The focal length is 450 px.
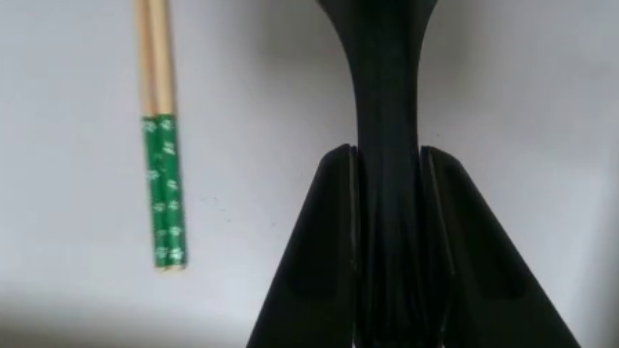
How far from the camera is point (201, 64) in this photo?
0.218 m

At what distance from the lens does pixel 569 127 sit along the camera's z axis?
0.670 feet

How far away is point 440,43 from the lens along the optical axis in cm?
20.3

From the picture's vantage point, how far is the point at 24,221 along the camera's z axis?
0.798 feet

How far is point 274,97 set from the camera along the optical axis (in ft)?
0.709

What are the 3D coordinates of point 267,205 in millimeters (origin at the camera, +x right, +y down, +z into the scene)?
(-20, 15, 226)

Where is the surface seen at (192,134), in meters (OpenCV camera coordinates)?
(-0.055, -0.019, 0.224)

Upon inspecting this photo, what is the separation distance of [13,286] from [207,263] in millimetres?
105

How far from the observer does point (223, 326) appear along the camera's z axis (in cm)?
24.2

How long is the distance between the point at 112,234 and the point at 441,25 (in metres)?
0.191

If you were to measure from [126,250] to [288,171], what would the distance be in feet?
0.306

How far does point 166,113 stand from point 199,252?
7.0cm

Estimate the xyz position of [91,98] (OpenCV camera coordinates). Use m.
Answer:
(-0.103, -0.036, 0.226)

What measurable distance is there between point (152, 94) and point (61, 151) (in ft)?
0.183

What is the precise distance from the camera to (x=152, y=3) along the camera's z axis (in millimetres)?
211

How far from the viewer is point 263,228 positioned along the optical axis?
0.751 feet

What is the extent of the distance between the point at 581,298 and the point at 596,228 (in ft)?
0.122

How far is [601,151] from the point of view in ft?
0.665
